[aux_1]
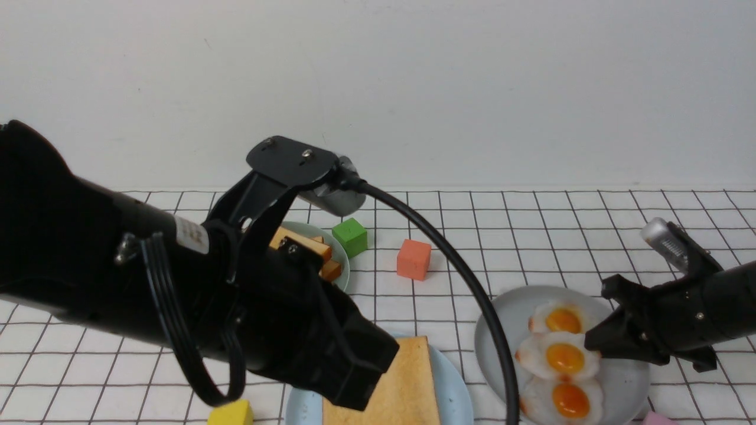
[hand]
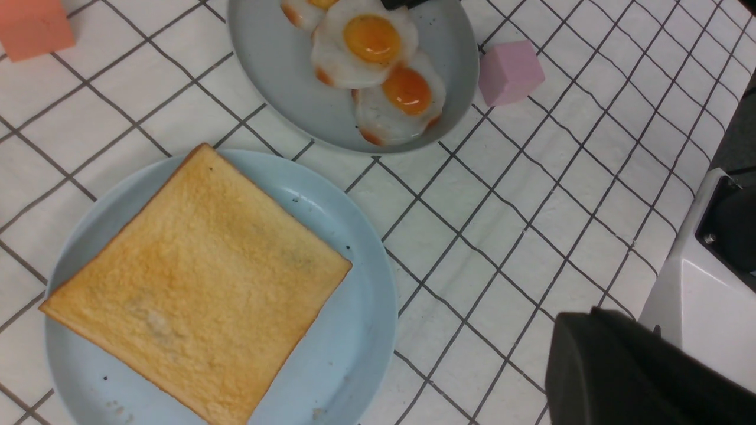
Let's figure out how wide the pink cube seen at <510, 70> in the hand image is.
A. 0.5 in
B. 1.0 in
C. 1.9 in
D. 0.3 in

C. 1.9 in

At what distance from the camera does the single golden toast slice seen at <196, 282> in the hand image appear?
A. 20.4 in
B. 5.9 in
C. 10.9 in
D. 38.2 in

C. 10.9 in

